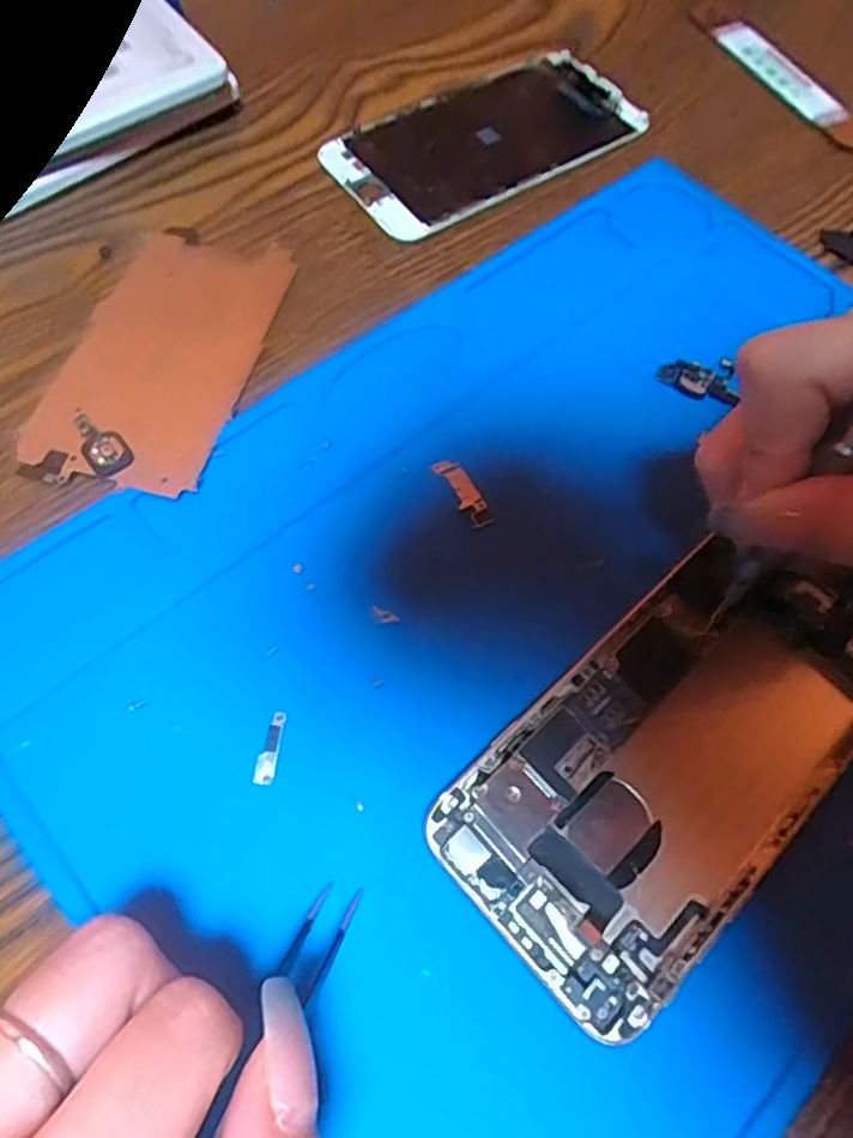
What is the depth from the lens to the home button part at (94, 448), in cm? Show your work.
Edge pixels: (19, 463), (132, 463)
Actual span across the view ~ 3.4 cm
Apparent span = 132 - 19 = 113 px
Focal length ~ 690 px
Distance = focal length * actual span / apparent span = 690 * 3.4 / 113 = 20.8 cm
